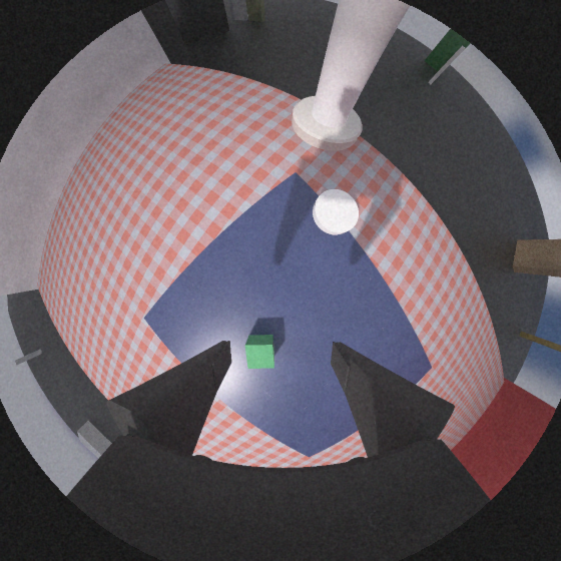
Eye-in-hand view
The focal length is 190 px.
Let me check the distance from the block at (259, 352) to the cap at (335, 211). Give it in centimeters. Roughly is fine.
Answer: 16 cm.
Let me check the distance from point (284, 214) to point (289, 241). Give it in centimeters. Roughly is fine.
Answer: 3 cm.
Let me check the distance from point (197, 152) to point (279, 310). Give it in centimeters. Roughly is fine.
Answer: 22 cm.
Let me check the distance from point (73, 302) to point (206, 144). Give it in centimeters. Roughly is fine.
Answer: 37 cm.
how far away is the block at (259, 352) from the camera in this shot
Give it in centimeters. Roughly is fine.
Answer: 18 cm.
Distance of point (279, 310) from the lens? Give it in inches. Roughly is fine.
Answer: 8 in.
